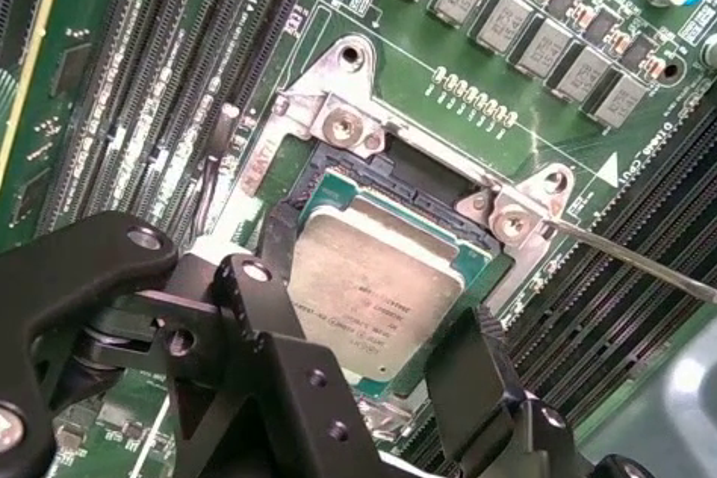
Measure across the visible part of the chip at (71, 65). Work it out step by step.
Physical size ≈ 1.0 cm
Endpoints: (63, 93), (78, 43)
Apparent size = √((78 - 63)² + (93 - 43)²) = 52 px
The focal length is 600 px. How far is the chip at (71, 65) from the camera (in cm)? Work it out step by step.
Distance = focal length · physical size / apparent size = 600 · 1.0 / 52 = 11.5 cm
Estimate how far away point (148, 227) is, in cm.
11.0
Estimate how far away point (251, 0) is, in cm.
12.2
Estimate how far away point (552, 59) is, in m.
0.122
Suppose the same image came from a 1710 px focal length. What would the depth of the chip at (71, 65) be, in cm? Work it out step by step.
Distance = focal length · physical size / apparent size = 1710 · 1.0 / 52 = 32.9 cm
